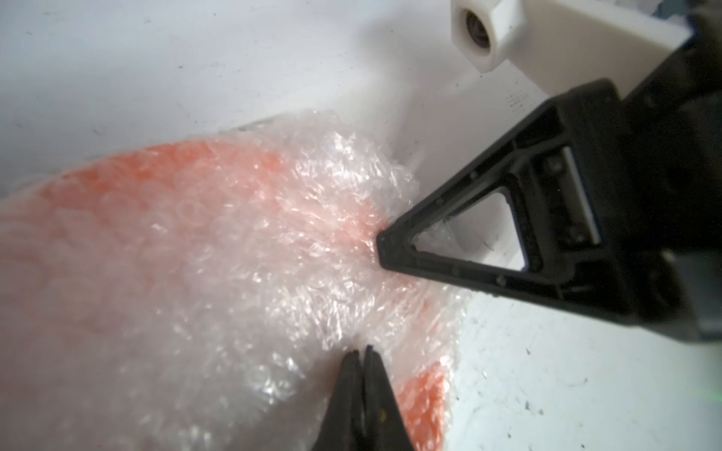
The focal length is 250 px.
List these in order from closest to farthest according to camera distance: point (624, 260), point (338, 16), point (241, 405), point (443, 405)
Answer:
1. point (624, 260)
2. point (241, 405)
3. point (443, 405)
4. point (338, 16)

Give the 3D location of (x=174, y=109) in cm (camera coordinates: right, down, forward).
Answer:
(-8.0, -4.6, 10.9)

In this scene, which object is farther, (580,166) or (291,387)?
(291,387)

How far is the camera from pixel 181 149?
98 mm

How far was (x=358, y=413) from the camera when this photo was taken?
2.85 inches

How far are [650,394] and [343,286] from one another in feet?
0.73

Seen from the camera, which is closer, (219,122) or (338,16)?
(219,122)

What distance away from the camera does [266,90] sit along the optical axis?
0.421ft

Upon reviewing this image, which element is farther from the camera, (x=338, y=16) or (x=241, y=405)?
(x=338, y=16)

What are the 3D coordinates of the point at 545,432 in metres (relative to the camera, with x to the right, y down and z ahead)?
(0.095, 0.101, 0.129)

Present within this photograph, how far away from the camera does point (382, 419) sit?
65 mm

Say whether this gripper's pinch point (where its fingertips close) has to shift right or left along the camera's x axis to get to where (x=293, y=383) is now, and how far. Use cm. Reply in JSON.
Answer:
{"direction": "left", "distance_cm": 2.4}

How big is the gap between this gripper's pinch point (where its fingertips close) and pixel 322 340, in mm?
16

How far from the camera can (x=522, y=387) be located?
132mm

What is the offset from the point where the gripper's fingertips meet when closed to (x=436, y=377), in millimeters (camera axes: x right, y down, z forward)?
(34, 14, 15)

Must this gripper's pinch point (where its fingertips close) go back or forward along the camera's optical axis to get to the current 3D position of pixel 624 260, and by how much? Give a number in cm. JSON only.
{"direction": "back", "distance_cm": 3.3}

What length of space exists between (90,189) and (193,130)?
4.1 centimetres

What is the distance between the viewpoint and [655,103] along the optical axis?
0.06 meters

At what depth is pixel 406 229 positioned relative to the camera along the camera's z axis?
0.10 metres

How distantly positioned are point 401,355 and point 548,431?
96mm

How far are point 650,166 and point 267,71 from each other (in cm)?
15.1

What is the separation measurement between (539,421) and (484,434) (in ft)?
0.12

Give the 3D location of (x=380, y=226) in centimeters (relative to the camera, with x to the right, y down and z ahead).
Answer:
(1.0, 0.2, 11.5)

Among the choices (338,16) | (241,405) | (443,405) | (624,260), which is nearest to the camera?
(624,260)

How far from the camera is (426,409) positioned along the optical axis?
0.10 metres

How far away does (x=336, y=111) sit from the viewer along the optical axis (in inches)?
5.52
